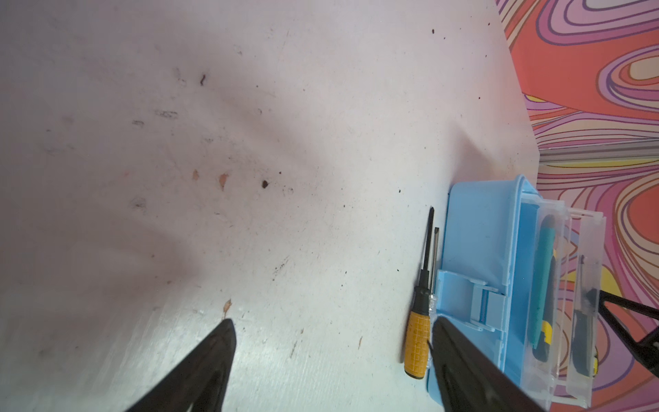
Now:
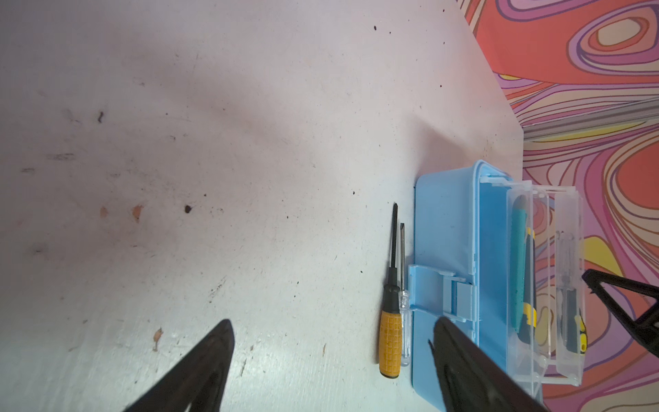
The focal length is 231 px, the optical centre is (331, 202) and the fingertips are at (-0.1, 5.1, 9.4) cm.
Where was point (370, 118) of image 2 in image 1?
[420, 120]
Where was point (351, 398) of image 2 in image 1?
[377, 393]
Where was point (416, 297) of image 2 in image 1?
[442, 302]
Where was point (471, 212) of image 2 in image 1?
[510, 224]
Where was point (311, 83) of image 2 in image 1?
[377, 76]
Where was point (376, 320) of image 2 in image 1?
[404, 319]
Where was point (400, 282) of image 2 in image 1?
[430, 285]
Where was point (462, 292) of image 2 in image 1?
[493, 302]
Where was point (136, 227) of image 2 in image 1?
[220, 194]
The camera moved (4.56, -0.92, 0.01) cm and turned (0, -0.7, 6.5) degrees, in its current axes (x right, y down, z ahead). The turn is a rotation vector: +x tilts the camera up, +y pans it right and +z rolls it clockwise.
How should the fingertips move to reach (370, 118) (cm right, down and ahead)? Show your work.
In image 1: (420, 120)
Lens distortion: small
Without the rotation = (420, 120) rotated by (0, 0.7, -6.5) degrees = (413, 110)
Shift in x = 413 - 370 = 43 px
Pixels from centre = 413 - 331 = 82 px
Depth = (focal length · move right - pixels from centre · move ahead) / shift = (231 · 4.56 - 82 · 0.01) / 43 = (1053.36 - 0.82) / 43 = 1052.54 / 43 = 24.5 cm
Right of the camera ≈ 4.1 cm
Down from the camera ≈ -8.3 cm
From the fingertips = (right, down, depth) - fingertips = (4.1, -8.3, 24.5) - (-0.1, 5.1, 9.4) = (4.2, -13.4, 15.1) cm
Is that point where the fingertips would close? no
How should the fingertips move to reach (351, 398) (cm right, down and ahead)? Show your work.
In image 1: (377, 393)
Lens distortion: small
Without the rotation = (377, 393) rotated by (0, 0.7, -6.5) degrees = (401, 387)
Shift in x = 401 - 351 = 50 px
Pixels from centre = 401 - 331 = 70 px
Depth = (focal length · move right - pixels from centre · move ahead) / shift = (231 · 4.56 - 70 · 0.01) / 50 = (1053.36 - 0.7) / 50 = 1052.66 / 50 = 21.1 cm
Right of the camera ≈ 1.8 cm
Down from the camera ≈ 16.8 cm
From the fingertips = (right, down, depth) - fingertips = (1.8, 16.8, 21.1) - (-0.1, 5.1, 9.4) = (1.9, 11.7, 11.7) cm
Is that point where the fingertips would close? no
